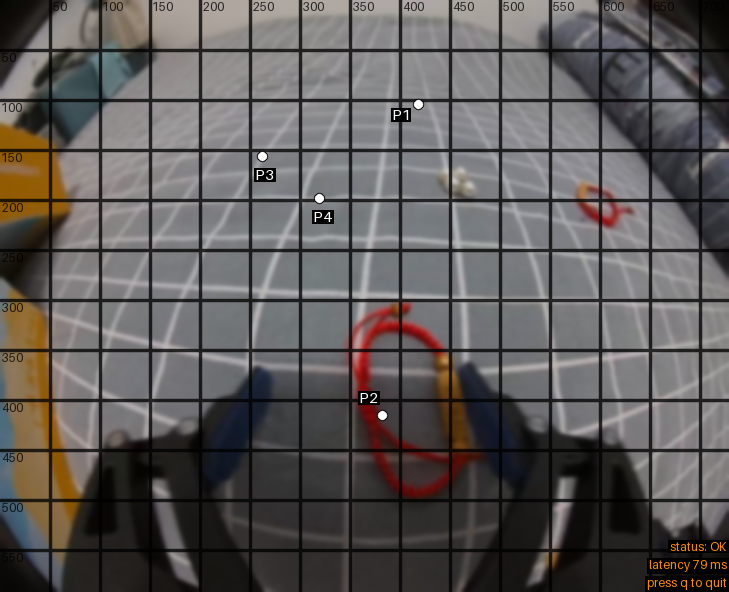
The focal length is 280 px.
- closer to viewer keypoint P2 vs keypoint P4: Keypoint P2
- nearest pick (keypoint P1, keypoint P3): Keypoint P3
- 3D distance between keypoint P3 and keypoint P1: 199 millimeters
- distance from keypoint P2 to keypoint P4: 134 millimeters
